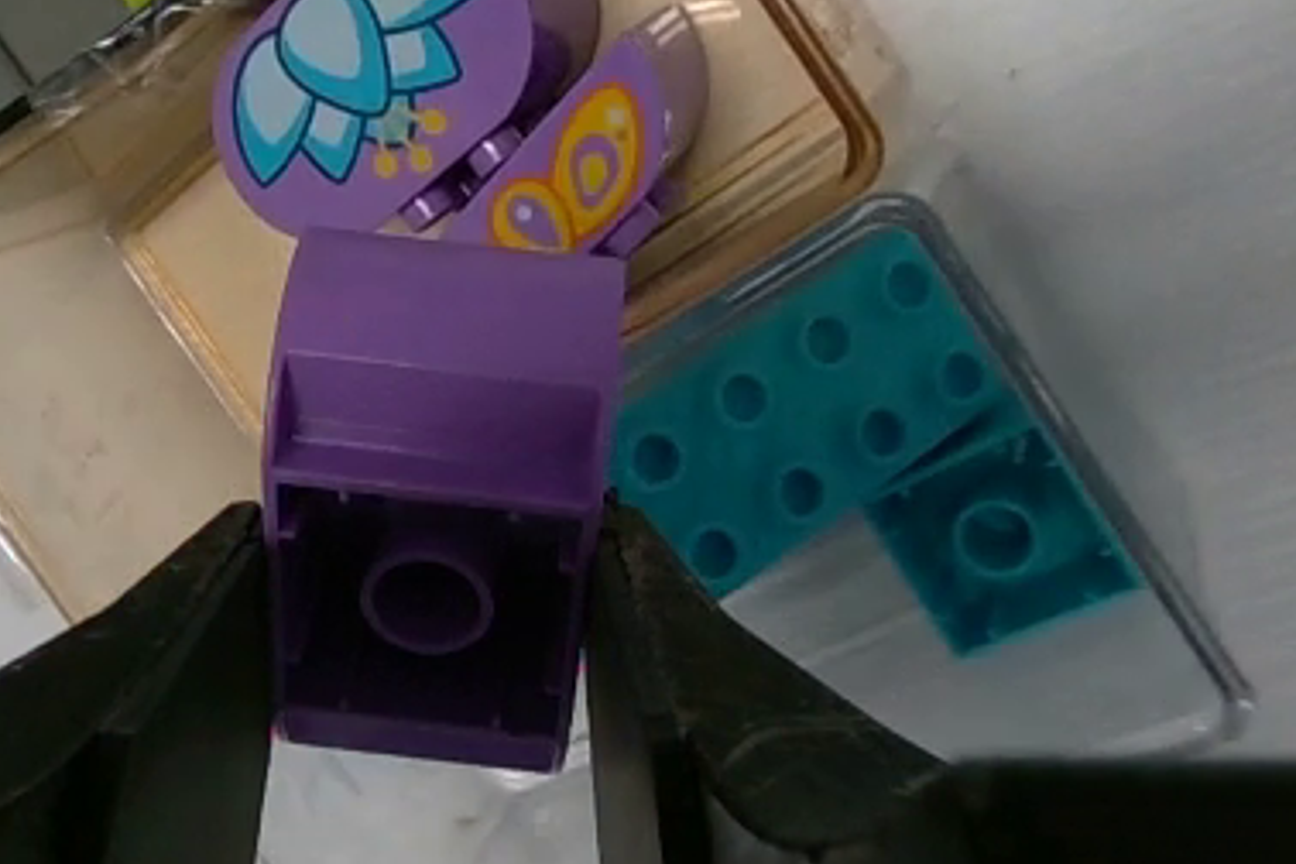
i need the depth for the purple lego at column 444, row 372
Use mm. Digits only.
122

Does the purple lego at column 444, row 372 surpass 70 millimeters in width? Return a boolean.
False

